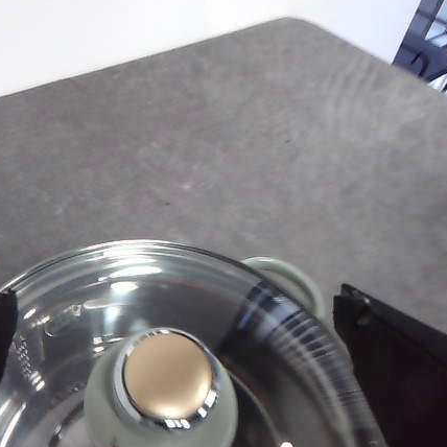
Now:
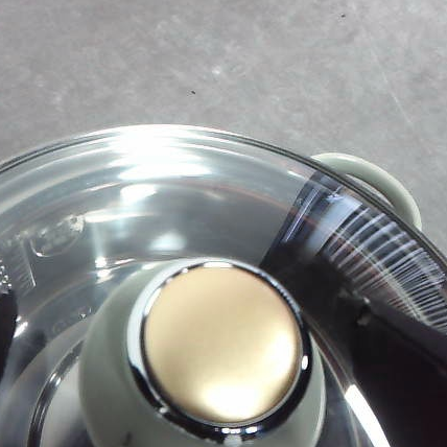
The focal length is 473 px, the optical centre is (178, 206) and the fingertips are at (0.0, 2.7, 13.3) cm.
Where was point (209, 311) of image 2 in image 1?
[160, 358]
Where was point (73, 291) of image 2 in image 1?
[72, 363]
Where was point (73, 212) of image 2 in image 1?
[75, 302]
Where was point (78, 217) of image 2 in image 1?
[79, 306]
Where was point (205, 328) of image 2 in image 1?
[158, 368]
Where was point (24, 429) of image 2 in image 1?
out of view
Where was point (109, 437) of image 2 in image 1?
[104, 440]
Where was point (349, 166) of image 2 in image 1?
[272, 266]
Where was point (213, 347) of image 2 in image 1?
[163, 378]
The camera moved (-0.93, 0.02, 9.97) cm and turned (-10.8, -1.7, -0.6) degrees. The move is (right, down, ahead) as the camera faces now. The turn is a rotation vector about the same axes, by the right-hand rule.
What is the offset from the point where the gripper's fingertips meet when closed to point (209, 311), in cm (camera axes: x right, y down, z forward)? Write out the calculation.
In image 1: (160, 358)
Lens distortion: small
Without the rotation = (160, 358) rotated by (10.8, 1.7, 0.6) degrees = (173, 264)
Disparity in y = 264 - 311 = -47 px
Pixels from centre = 264 - 206 = 58 px
Depth = (focal length * move down - pixels from centre * move ahead) / disparity = (473 * 0.02 - 58 * 9.97) / (-47) = (9.46 - 578.26) / (-47) = -568.8 / (-47) = 12.1 cm
Right of the camera = (x - centre x) * depth / focal length = (209 - 178) * 12.1 / 473 = 0.8 cm
Down from the camera = (y - centre y) * depth / focal length = (311 - 206) * 12.1 / 473 = 2.7 cm
Offset = (right, down, depth) - fingertips = (0.8, 2.7, 12.1) - (0.0, 2.7, 13.3) = (0.8, 0.0, -1.2) cm
Is that point where the fingertips would close? yes
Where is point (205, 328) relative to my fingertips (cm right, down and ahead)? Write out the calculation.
In image 1: (158, 368)
Lens distortion: small
Without the rotation = (158, 368) rotated by (10.8, 1.7, 0.6) degrees = (171, 273)
Disparity in y = 273 - 328 = -55 px
Pixels from centre = 273 - 206 = 67 px
Depth = (focal length * move down - pixels from centre * move ahead) / disparity = (473 * 0.02 - 67 * 9.97) / (-55) = (9.46 - 667.99) / (-55) = -658.53 / (-55) = 12.0 cm
Right of the camera = (x - centre x) * depth / focal length = (205 - 178) * 12.0 / 473 = 0.7 cm
Down from the camera = (y - centre y) * depth / focal length = (328 - 206) * 12.0 / 473 = 3.1 cm
Offset = (right, down, depth) - fingertips = (0.7, 3.1, 12.0) - (0.0, 2.7, 13.3) = (0.7, 0.4, -1.3) cm
Is that point where the fingertips would close? yes
